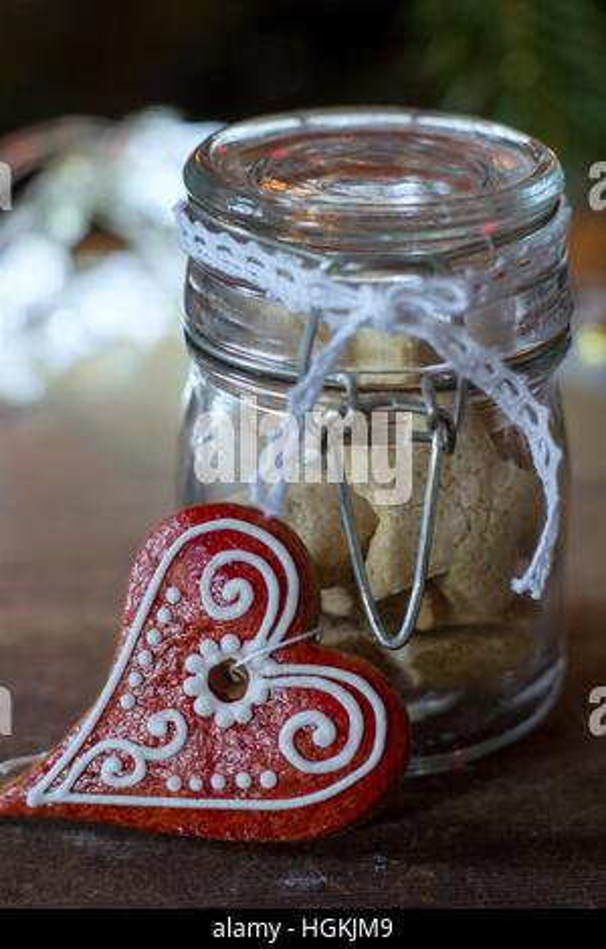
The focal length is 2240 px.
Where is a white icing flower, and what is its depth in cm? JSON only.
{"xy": [209, 693], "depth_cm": 46.6}
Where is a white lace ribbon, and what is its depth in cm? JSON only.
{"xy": [411, 320], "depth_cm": 44.8}
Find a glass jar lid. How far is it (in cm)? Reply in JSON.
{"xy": [374, 182], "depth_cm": 49.1}
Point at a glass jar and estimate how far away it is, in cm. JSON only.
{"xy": [489, 461], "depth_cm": 48.0}
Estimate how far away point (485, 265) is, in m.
0.464
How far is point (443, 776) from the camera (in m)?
0.502
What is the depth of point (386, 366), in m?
0.467
